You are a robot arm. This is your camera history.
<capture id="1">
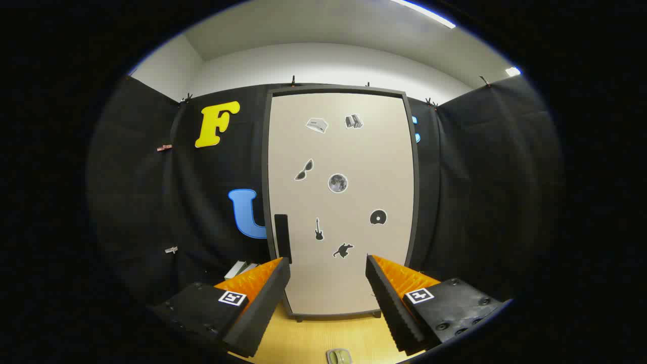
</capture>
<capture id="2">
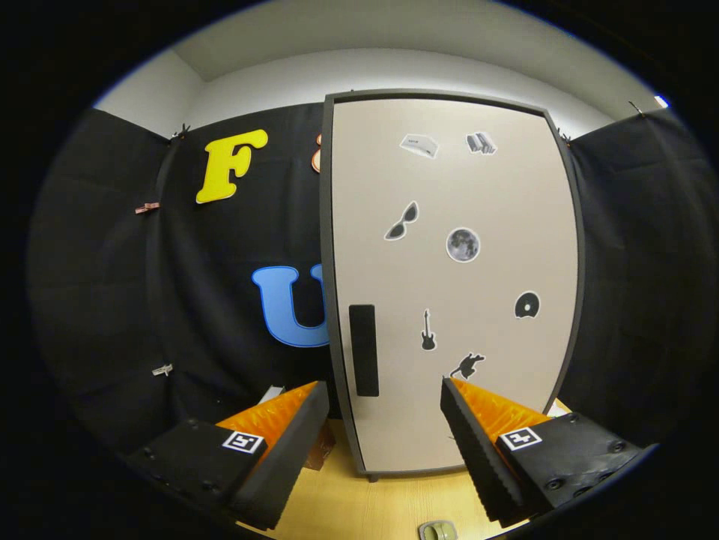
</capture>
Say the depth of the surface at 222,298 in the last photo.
772 mm.
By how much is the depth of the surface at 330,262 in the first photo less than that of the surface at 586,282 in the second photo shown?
426 mm.
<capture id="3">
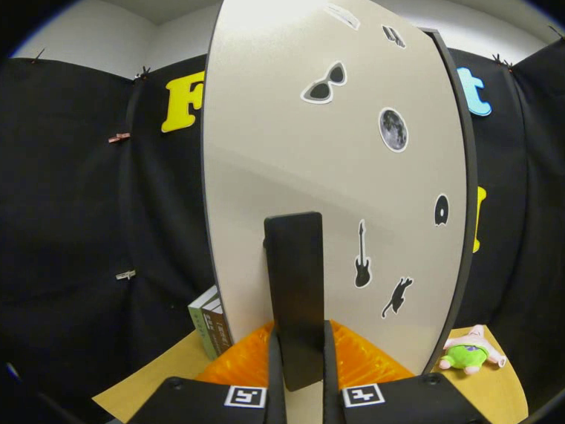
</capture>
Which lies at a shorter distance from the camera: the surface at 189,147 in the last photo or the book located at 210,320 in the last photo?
The book located at 210,320 in the last photo.
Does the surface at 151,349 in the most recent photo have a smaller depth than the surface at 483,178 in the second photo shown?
No.
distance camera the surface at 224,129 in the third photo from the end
813 mm.
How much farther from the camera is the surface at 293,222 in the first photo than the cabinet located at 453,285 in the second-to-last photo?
95 mm.
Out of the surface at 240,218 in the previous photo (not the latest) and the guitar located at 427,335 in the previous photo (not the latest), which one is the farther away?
The surface at 240,218 in the previous photo (not the latest).
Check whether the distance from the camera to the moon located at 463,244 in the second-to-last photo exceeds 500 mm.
No.
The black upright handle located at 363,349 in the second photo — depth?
317 mm.
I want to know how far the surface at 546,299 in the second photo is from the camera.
274 mm.
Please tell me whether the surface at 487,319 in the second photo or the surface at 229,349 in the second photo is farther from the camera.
The surface at 229,349 in the second photo.
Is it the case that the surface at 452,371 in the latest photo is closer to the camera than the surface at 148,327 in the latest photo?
Yes.
